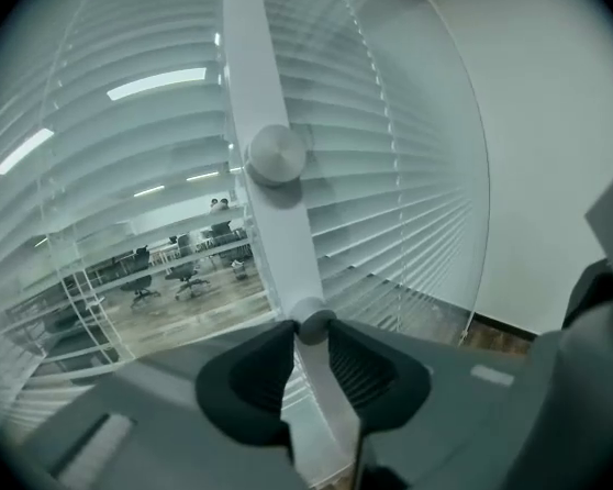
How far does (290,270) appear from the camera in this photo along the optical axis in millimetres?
98

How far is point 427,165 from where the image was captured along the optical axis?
21.0cm

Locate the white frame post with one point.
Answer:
(251,62)

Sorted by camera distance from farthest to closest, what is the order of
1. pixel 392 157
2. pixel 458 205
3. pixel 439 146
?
pixel 458 205 → pixel 439 146 → pixel 392 157

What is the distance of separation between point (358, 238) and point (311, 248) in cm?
7.4

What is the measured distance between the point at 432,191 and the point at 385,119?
0.492 feet

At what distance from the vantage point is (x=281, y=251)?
0.094 m

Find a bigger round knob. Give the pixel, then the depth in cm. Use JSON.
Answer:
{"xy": [278, 155], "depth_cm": 6.9}

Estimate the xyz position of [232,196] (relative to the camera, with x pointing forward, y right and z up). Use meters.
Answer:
(0.101, -0.048, 0.032)

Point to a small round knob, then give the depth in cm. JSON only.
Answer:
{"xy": [314, 323], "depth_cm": 10.2}

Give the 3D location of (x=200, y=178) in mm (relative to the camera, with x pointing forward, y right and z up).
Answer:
(90, -66, 41)

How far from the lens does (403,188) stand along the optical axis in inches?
7.27

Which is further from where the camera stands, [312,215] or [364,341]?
[312,215]

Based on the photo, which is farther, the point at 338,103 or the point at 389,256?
the point at 389,256

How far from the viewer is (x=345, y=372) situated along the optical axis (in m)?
0.077

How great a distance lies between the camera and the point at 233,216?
0.104m

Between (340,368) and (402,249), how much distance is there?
0.562ft

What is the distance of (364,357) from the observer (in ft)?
0.201

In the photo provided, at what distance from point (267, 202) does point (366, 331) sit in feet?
0.273

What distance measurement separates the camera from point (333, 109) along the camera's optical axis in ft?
0.395
